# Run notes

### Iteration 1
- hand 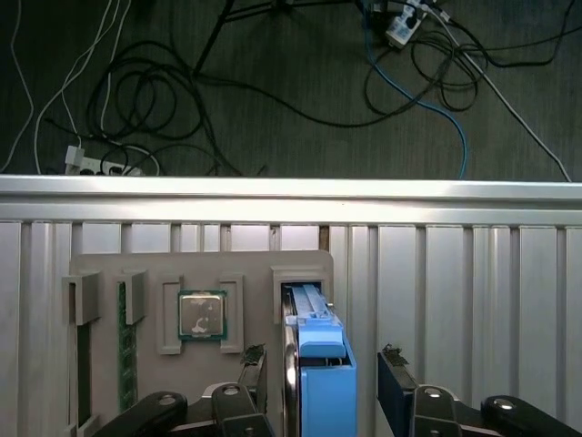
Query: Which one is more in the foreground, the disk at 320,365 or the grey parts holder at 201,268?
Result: disk
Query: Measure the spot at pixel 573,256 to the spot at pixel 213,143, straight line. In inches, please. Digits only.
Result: 38.9
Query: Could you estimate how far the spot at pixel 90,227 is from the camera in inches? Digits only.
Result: 11.2

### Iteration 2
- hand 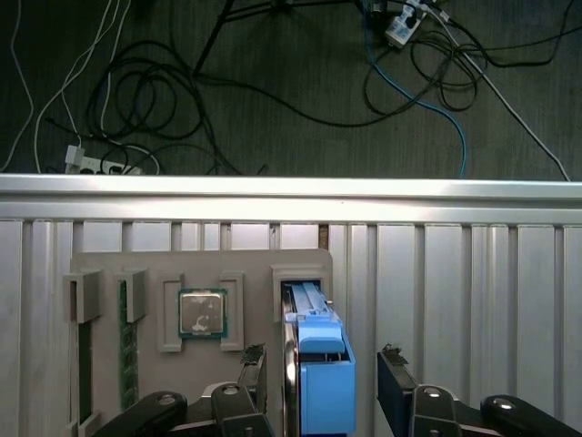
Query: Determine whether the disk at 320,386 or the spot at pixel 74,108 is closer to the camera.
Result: disk at 320,386
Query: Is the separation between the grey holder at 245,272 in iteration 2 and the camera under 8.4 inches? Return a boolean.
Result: false
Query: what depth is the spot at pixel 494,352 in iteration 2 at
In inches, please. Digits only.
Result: 11.6

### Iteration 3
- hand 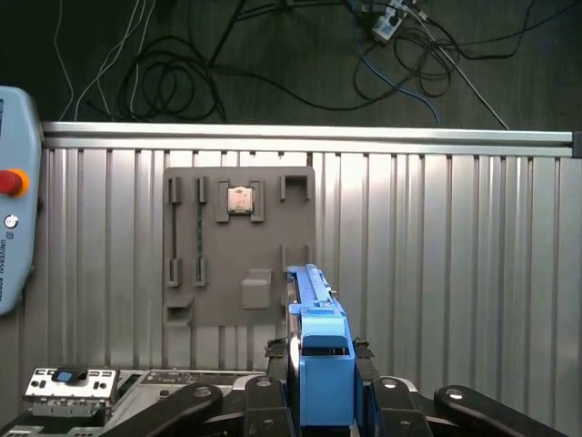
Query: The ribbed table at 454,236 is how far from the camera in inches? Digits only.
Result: 20.0
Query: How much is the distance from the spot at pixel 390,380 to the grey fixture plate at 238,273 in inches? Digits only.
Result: 15.6
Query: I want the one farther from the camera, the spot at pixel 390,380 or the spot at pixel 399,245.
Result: spot at pixel 399,245
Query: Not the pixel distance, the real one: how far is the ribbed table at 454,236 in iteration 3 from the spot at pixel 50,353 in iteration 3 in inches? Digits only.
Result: 23.2

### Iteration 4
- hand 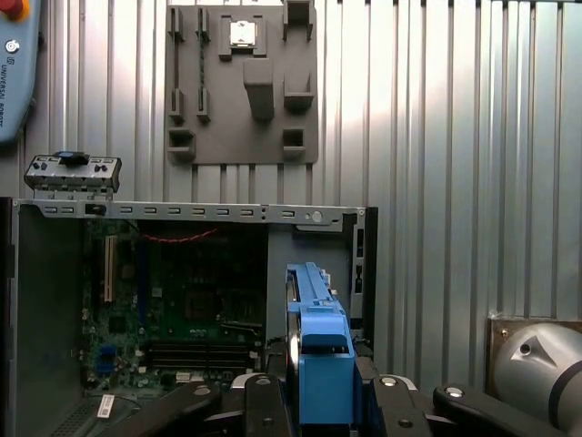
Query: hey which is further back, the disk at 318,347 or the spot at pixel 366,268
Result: spot at pixel 366,268

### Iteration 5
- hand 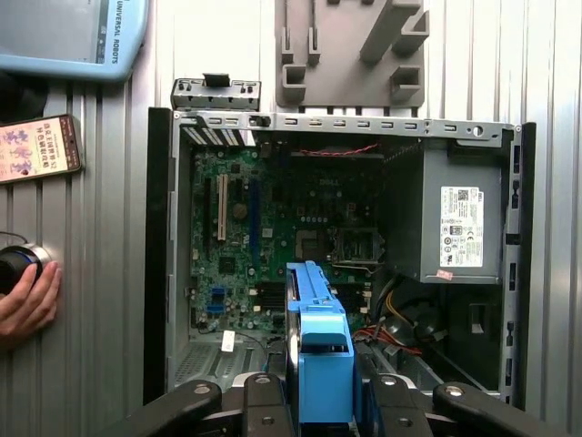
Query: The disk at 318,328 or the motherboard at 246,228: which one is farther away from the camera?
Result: motherboard
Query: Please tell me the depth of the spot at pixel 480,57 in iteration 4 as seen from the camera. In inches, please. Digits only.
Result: 20.0
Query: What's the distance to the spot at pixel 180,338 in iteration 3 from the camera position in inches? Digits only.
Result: 19.7
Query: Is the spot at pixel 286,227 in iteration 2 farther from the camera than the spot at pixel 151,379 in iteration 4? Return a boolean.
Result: false
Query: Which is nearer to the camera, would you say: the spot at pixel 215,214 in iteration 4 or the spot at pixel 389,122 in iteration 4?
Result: spot at pixel 215,214 in iteration 4
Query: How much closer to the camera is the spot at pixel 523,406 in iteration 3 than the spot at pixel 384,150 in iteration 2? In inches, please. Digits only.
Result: 24.4
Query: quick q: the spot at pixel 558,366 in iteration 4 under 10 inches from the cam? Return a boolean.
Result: false
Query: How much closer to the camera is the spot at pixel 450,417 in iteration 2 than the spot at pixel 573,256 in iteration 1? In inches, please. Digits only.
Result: 7.9
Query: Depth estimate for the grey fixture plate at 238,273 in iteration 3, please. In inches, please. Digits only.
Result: 19.4
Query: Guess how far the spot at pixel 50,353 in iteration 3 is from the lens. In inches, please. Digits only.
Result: 19.5
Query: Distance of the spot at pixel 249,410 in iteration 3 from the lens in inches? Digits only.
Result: 3.8
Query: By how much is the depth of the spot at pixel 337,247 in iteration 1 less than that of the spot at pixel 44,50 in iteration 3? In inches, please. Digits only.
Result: 40.9
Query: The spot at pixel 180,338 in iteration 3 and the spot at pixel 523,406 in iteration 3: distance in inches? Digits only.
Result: 19.7
